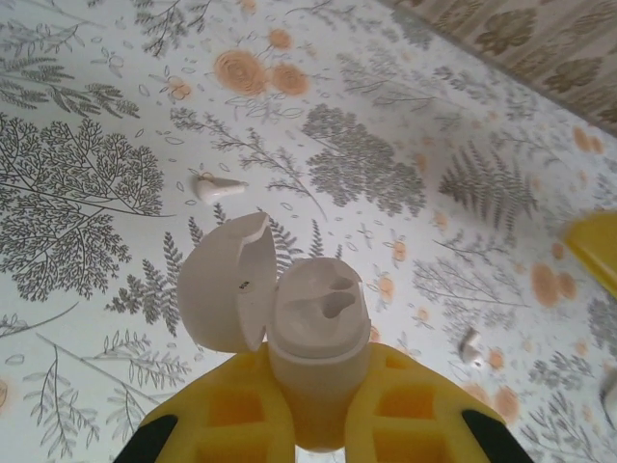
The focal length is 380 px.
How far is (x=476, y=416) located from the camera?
2.37 inches

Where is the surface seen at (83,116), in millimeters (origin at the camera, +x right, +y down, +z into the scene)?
(-138, -70, 225)

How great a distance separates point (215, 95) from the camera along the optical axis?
0.889 feet

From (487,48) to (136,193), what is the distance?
47.9 centimetres

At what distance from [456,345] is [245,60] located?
289 mm

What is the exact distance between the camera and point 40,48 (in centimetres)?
22.4

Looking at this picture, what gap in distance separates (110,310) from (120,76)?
0.149 m

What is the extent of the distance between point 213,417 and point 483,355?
32.0cm

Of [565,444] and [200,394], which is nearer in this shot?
[200,394]

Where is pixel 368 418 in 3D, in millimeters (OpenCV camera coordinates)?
(9, 31, 62)

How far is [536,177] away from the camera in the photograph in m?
0.446

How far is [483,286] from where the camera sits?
35.0 cm

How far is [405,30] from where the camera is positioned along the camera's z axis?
40.1cm

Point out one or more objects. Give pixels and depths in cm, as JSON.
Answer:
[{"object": "white charging case", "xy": [318, 323], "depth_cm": 7.2}]

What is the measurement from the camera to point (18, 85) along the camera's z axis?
21.3cm

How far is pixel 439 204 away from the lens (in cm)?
35.2

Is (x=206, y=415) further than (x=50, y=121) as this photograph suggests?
No

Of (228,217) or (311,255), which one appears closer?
(228,217)
